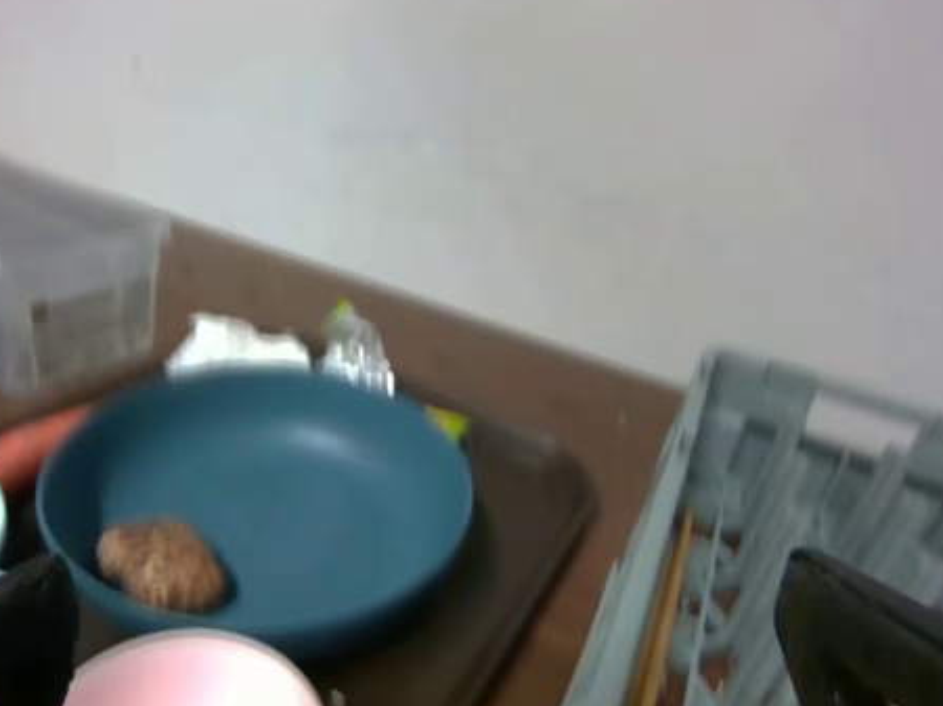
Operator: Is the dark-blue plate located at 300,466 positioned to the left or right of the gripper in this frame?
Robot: left
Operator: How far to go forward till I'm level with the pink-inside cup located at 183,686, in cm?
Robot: around 6.0 cm
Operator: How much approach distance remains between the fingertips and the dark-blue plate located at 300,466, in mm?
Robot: around 268 mm
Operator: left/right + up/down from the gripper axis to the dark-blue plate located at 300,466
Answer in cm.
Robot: left by 7.9 cm, then down by 15.3 cm
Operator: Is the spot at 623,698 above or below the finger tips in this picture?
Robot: below
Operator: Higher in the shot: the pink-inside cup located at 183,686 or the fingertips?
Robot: the fingertips
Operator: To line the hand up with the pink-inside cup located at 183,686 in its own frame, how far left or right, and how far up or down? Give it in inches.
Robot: left by 2.7 in, then down by 3.5 in
